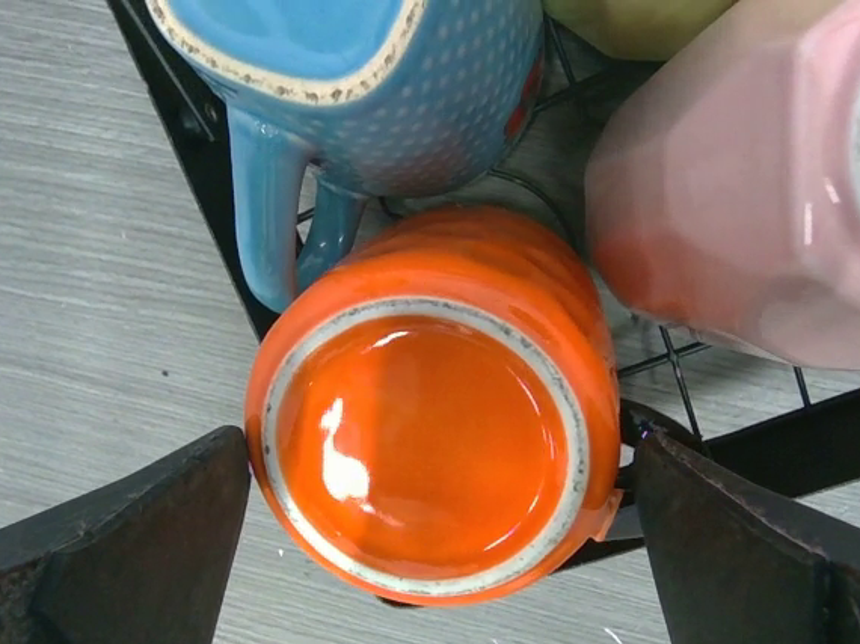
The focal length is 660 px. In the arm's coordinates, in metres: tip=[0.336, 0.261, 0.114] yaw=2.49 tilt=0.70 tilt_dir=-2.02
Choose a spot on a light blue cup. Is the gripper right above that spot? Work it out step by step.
Light blue cup: at (377, 89)
Going straight down, the gripper lands at: (439, 449)
Gap right in the picture ≈ -0.005 m
Gap up in the picture ≈ 0.071 m
Picture right, in the arm's axes = (cos(yaw), sin(yaw)) = (cos(2.49), sin(2.49)) = (-0.795, 0.606)
Picture up, in the arm's axes = (-sin(yaw), cos(yaw)) = (-0.606, -0.795)
Move = gap right × picture right + gap up × picture up = -0.005 × (-0.795, 0.606) + 0.071 × (-0.606, -0.795) = (-0.039, -0.059) m
Goal = tip + move = (0.336, 0.261) + (-0.039, -0.059) = (0.297, 0.202) m
Length of the move = √((-0.039)² + (-0.059)²) = 0.071 m
Lined up (within 0.02 m)? 0.071 ≥ 0.02, so no
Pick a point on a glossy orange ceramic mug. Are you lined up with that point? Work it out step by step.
Glossy orange ceramic mug: at (435, 392)
Going straight down, the gripper lands at: (439, 449)
Gap right in the picture ≈ 0.002 m
Gap up in the picture ≈ 0.017 m
Picture right, in the arm's axes = (cos(yaw), sin(yaw)) = (cos(2.49), sin(2.49)) = (-0.795, 0.606)
Picture up, in the arm's axes = (-sin(yaw), cos(yaw)) = (-0.606, -0.795)
Move = gap right × picture right + gap up × picture up = 0.002 × (-0.795, 0.606) + 0.017 × (-0.606, -0.795) = (-0.012, -0.012) m
Goal = tip + move = (0.336, 0.261) + (-0.012, -0.012) = (0.324, 0.249) m
Length of the move = √((-0.012)² + (-0.012)²) = 0.017 m
Lined up (within 0.02 m)? 0.017 < 0.02, so yes
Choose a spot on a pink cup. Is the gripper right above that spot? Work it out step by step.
Pink cup: at (844, 177)
Going straight down, the gripper lands at: (439, 449)
Gap right in the picture ≈ 0.066 m
Gap up in the picture ≈ 0.055 m
Picture right, in the arm's axes = (cos(yaw), sin(yaw)) = (cos(2.49), sin(2.49)) = (-0.795, 0.606)
Picture up, in the arm's axes = (-sin(yaw), cos(yaw)) = (-0.606, -0.795)
Move = gap right × picture right + gap up × picture up = 0.066 × (-0.795, 0.606) + 0.055 × (-0.606, -0.795) = (-0.086, -0.004) m
Goal = tip + move = (0.336, 0.261) + (-0.086, -0.004) = (0.250, 0.257) m
Length of the move = √((-0.086)² + (-0.004)²) = 0.086 m
Lined up (within 0.02 m)? 0.086 ≥ 0.02, so no
